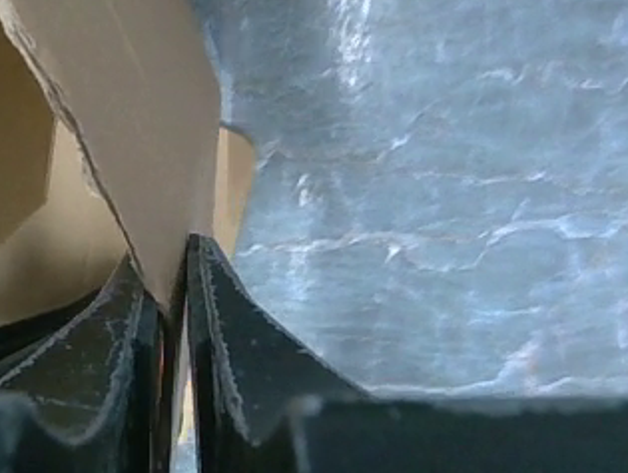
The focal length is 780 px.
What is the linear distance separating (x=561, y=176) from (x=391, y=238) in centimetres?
6.6

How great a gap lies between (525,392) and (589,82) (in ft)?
0.444

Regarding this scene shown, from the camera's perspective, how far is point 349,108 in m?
0.289

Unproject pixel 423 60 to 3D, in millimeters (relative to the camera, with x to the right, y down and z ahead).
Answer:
(38, -63, 282)

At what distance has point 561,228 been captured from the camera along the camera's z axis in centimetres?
31.6

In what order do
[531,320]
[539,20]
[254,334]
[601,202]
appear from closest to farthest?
[254,334]
[539,20]
[601,202]
[531,320]

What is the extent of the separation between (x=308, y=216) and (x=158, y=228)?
18.0 centimetres

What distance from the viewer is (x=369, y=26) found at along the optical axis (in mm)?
275

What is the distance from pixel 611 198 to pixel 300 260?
4.65 inches

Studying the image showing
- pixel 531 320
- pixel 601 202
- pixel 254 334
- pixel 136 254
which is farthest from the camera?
pixel 531 320

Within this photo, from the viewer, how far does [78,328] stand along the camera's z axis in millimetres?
97

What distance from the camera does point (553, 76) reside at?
28.7 cm

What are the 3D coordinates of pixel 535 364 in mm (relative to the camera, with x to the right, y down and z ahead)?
(89, 51, 346)

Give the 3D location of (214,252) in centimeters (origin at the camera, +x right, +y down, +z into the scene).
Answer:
(-1.8, 0.3, 13.6)

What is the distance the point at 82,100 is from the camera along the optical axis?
0.116 m

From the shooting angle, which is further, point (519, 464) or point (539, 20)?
point (539, 20)

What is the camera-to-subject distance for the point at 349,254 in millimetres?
318

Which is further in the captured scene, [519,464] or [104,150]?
[104,150]

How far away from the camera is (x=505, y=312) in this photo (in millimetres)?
333

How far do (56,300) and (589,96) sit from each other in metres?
0.220

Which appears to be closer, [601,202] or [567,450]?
[567,450]

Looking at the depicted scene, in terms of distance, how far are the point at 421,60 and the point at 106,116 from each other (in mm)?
180

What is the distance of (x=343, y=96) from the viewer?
0.287 m
